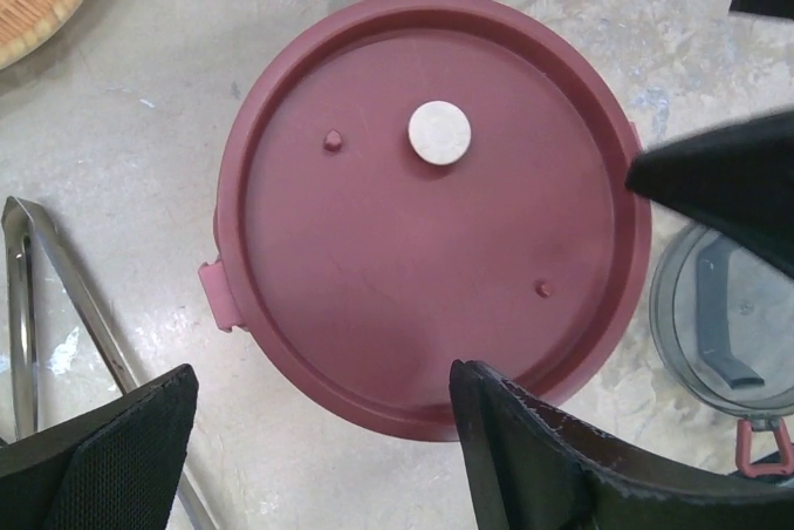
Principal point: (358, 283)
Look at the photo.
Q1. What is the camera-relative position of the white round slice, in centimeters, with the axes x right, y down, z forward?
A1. (2.6, -5.0, 16.5)

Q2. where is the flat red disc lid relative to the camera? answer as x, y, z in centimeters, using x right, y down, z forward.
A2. (2.5, -1.7, 17.2)

